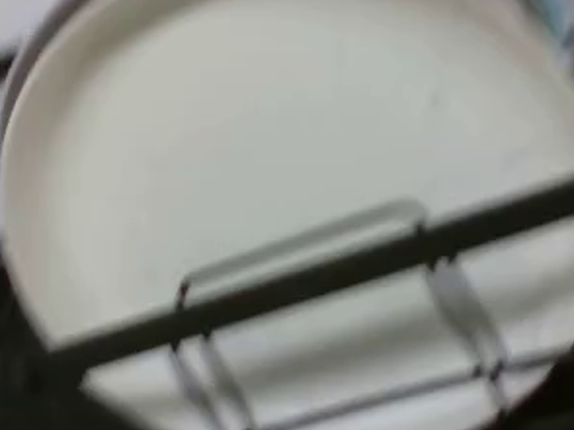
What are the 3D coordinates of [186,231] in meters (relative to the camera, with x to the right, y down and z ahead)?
(-0.034, 0.006, 0.396)

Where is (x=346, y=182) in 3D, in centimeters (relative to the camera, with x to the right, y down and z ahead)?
(1.9, -1.0, 38.3)

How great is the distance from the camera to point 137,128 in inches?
14.98

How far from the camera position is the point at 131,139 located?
382 millimetres

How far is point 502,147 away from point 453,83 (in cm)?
2.5

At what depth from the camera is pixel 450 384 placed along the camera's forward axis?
1.277ft

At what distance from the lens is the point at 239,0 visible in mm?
358

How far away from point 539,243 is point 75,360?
15.9 centimetres

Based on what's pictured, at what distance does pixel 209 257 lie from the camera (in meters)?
0.399

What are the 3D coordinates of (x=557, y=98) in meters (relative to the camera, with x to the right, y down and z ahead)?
(0.079, -0.034, 0.353)

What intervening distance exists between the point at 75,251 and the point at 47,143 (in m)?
0.040

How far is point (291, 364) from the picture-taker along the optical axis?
411 millimetres

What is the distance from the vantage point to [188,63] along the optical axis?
369 mm

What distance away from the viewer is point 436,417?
0.414 metres

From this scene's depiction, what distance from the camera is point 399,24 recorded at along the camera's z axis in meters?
0.358

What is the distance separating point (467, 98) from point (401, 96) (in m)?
0.020

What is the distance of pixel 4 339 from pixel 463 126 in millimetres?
307

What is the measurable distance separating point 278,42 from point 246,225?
0.064m
